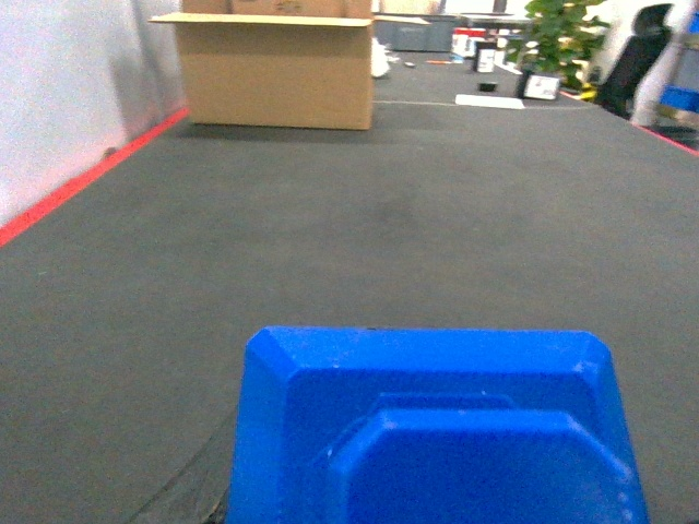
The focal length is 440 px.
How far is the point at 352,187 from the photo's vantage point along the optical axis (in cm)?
80.5

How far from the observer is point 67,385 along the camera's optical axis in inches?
15.36

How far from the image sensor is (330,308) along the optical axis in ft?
1.623

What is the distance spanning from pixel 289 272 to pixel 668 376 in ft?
1.370

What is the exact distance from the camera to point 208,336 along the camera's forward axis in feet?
1.478

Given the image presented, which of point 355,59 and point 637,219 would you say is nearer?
point 637,219

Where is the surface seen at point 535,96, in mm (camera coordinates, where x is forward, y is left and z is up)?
(1574, -626, 632)

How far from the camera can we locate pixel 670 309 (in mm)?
511

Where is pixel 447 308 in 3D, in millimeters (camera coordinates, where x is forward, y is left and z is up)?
(500, -98, -40)

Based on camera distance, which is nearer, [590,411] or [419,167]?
[590,411]

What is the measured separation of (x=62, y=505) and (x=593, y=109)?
163.3cm

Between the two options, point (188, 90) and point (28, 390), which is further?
point (188, 90)

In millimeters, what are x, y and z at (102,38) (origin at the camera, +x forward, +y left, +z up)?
(903, 530, 483)

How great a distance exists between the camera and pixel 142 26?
1074 mm

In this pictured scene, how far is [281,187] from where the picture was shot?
796mm

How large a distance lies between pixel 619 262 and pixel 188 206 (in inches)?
25.60

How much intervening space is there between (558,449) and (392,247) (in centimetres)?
56.4

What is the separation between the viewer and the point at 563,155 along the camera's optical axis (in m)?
1.016

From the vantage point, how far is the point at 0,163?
2.165 feet

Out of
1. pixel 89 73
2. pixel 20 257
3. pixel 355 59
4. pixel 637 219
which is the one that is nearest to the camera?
pixel 20 257

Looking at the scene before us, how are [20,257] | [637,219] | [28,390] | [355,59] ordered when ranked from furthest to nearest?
[355,59] → [637,219] → [20,257] → [28,390]

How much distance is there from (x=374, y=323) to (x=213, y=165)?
58.1 cm
